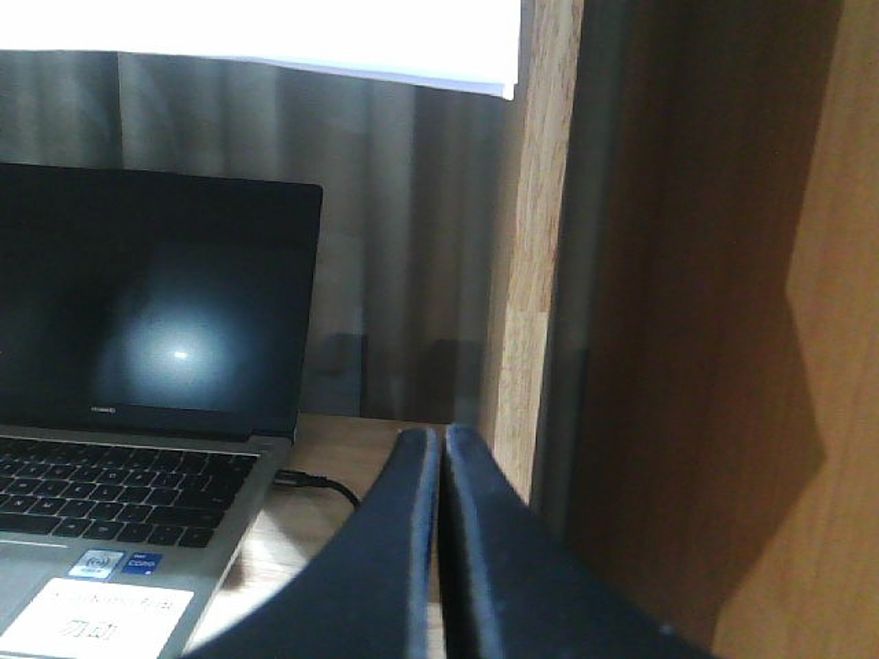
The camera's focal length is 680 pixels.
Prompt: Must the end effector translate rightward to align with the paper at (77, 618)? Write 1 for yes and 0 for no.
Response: 0

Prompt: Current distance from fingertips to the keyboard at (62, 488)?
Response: 42.3 cm.

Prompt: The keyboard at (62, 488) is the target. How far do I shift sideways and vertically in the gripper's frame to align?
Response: 24.4 cm to the left, then 20.3 cm down.

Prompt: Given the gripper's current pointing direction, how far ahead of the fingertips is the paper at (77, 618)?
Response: 16.7 cm.

